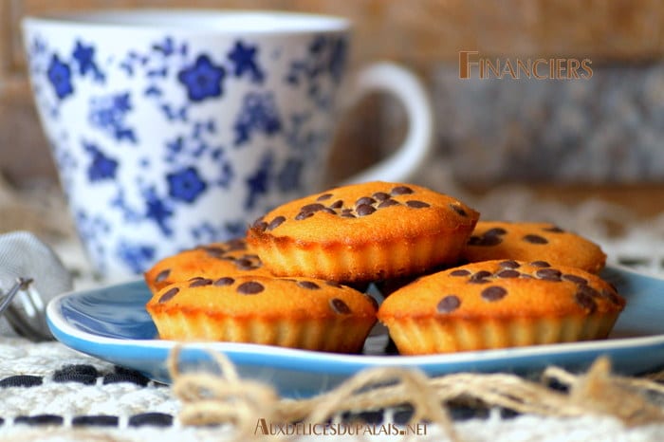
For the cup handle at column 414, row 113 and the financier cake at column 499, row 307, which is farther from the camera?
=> The cup handle
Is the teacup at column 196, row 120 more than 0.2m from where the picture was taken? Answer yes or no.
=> Yes
